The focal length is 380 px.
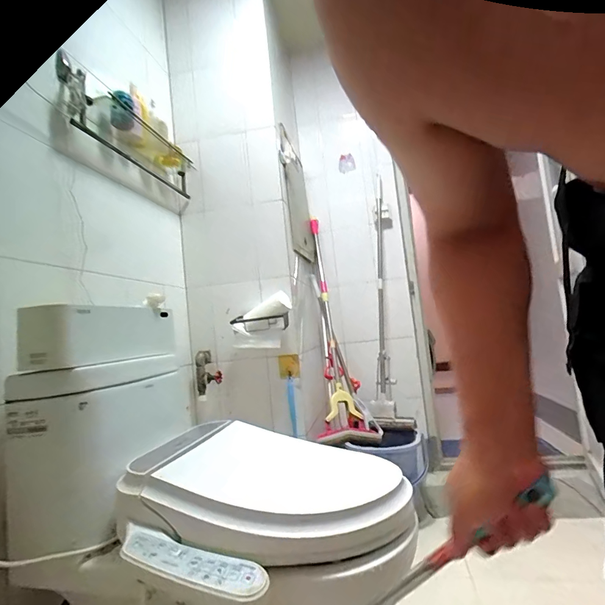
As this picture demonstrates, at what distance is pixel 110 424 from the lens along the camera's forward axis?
0.74 metres

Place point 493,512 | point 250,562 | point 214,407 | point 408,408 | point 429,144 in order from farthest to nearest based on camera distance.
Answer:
point 408,408 > point 214,407 > point 250,562 > point 493,512 > point 429,144

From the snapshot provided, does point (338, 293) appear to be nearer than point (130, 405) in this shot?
No

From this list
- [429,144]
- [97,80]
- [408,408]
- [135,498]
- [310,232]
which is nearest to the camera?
[429,144]

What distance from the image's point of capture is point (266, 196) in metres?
1.51

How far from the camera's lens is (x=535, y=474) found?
336 mm

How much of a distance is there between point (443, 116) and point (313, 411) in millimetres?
1764

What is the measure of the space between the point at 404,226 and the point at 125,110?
1.42 meters

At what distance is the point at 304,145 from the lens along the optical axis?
2.14 meters

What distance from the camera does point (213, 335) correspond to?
154.0 cm

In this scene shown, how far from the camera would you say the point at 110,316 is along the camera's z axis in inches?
30.99

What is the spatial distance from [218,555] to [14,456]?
41.2 cm

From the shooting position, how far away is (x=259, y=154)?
1.54 m

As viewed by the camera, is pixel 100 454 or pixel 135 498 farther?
pixel 100 454

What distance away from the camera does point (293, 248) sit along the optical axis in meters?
1.65

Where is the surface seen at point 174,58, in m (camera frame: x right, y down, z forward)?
(-0.549, -1.044, 1.613)

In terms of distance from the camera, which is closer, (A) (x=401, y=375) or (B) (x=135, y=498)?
(B) (x=135, y=498)

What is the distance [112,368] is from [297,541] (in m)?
0.48

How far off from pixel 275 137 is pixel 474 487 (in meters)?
1.53

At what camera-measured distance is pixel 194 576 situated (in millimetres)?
513

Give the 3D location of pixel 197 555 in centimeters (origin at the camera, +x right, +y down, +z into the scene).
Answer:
(-15.3, 36.8, 54.9)

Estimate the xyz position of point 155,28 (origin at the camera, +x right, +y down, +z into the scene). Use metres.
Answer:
(-0.628, -1.167, 1.611)

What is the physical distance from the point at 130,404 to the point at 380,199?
166.6 centimetres
